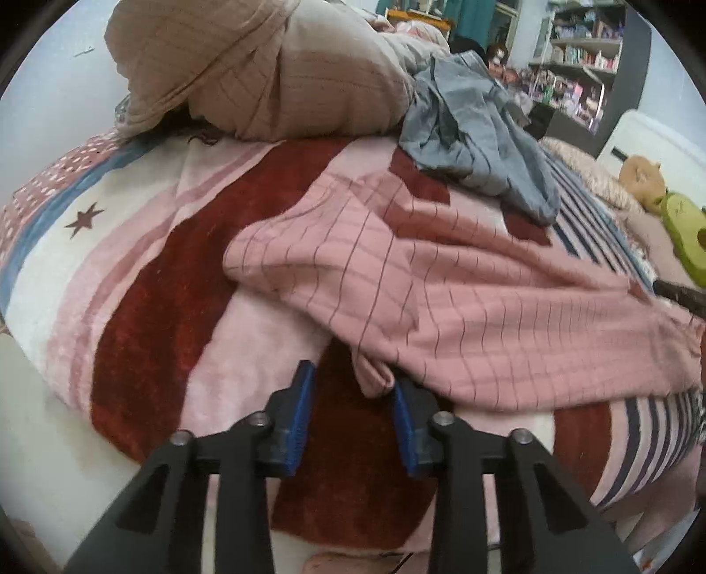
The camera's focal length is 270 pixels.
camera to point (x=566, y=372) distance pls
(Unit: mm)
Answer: 129
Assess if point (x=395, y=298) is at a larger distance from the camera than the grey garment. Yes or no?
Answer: No.
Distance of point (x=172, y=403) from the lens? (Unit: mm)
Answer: 99
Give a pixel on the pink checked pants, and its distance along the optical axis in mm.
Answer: (x=441, y=283), 148 millimeters
